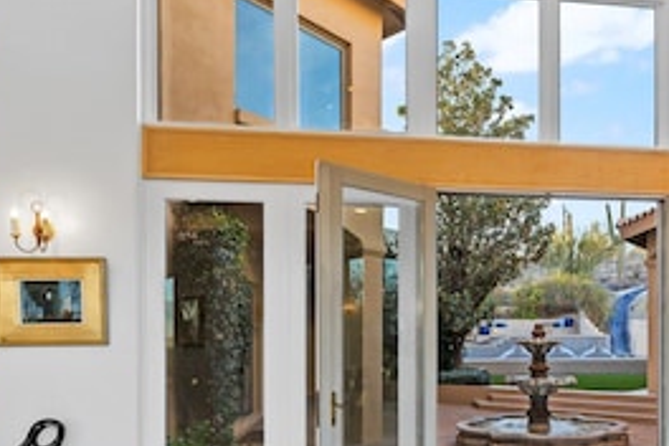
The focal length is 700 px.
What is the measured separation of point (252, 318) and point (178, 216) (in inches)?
33.6

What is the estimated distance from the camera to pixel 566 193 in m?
5.05

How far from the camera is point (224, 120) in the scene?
5.29 m

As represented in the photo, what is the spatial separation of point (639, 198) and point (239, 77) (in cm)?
309

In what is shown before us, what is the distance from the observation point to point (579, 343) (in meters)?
15.1

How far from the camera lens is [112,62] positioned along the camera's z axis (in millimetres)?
5011

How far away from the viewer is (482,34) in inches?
212

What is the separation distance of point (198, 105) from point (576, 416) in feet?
22.1

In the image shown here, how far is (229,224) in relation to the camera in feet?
16.8

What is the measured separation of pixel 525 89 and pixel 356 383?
2.59 meters

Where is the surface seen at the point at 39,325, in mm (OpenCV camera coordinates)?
(-1818, 681, 4790)

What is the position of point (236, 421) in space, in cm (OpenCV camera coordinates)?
(-65, 139, 490)

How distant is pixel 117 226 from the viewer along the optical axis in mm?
4905

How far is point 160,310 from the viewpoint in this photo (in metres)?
4.98

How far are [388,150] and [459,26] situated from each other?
3.71 feet

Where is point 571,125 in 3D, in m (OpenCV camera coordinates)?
(1.80, -0.73, 5.18)

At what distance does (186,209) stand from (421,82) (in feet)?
6.22

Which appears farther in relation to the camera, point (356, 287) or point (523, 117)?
point (523, 117)

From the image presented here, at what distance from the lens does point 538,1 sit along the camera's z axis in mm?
5362
